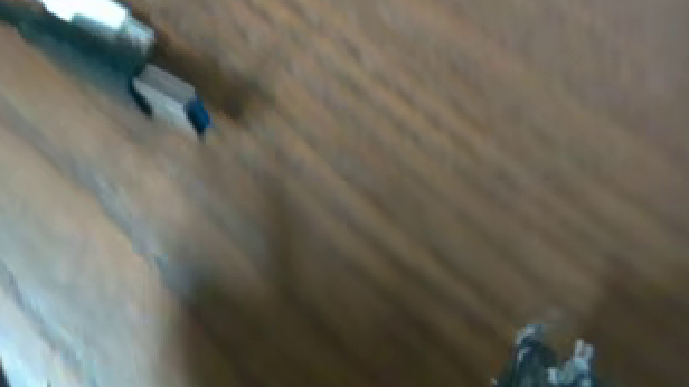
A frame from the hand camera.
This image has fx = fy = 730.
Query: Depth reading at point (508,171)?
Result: roughly 148 mm
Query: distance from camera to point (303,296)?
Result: roughly 142 mm
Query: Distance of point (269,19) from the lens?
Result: roughly 151 mm
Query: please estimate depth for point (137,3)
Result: roughly 150 mm
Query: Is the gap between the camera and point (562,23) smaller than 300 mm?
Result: yep
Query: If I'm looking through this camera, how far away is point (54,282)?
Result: roughly 139 mm
